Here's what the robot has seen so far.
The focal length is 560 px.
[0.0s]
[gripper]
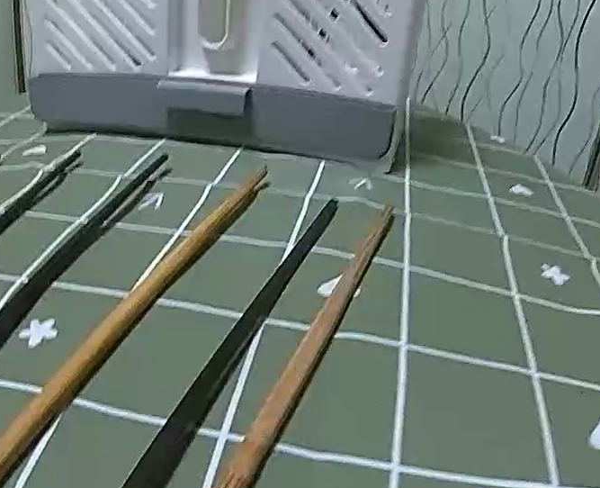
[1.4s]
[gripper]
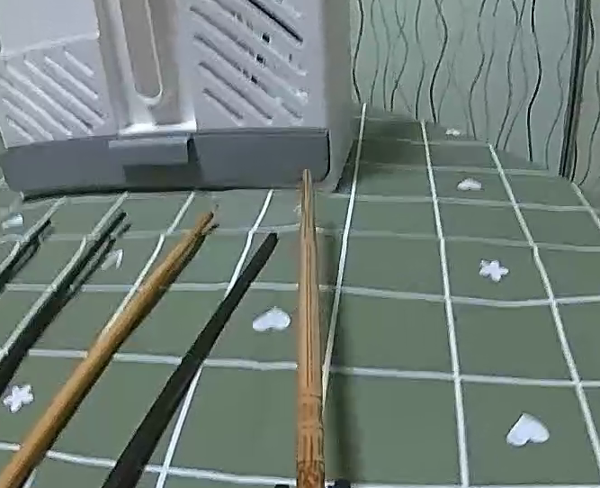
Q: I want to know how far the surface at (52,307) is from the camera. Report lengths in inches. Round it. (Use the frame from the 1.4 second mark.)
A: 10 inches
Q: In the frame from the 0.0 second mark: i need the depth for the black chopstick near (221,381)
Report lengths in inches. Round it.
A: 6 inches
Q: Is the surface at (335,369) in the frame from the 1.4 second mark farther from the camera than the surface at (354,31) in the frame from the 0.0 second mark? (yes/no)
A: no
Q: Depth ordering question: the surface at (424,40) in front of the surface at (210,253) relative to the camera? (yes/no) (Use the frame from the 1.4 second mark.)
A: no
